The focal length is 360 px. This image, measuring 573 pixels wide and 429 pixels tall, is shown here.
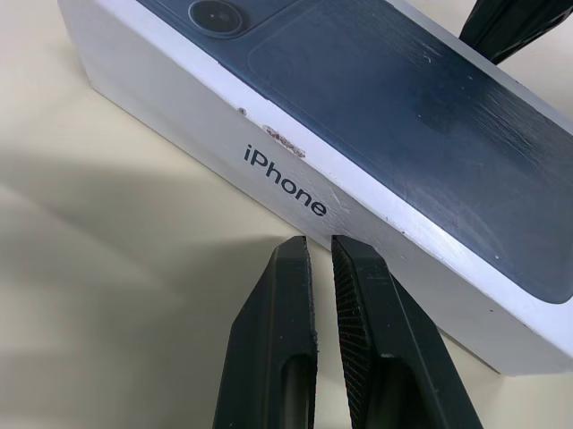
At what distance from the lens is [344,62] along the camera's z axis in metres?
0.099

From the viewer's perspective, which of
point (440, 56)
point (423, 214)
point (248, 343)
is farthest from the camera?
point (440, 56)

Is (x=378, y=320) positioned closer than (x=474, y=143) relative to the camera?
Yes

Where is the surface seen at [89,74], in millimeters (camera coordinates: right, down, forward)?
(-61, -44, 108)

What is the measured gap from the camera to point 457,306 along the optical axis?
91mm

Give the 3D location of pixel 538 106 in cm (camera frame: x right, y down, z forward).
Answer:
(8.7, -3.8, 12.1)

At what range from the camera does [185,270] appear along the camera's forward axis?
0.324 feet

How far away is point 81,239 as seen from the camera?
9.6 cm

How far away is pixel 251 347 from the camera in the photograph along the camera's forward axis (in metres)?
0.060

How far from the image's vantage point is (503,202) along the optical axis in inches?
3.70

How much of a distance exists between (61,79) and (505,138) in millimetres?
143

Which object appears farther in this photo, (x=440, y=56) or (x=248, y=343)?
(x=440, y=56)

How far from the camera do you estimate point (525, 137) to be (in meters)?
0.110

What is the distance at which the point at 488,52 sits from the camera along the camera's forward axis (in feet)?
0.431

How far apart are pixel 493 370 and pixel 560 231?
0.048 metres

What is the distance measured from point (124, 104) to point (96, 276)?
5.4 centimetres

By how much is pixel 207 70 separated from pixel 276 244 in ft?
0.174

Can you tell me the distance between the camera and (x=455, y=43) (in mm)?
123

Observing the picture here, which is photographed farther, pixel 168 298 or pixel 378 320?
pixel 168 298

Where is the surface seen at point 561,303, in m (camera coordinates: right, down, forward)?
(0.067, 0.021, 0.085)

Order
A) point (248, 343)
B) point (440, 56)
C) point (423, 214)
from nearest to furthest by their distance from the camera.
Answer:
point (248, 343) < point (423, 214) < point (440, 56)

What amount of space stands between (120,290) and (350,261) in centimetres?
6.0

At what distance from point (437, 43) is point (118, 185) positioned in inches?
4.49
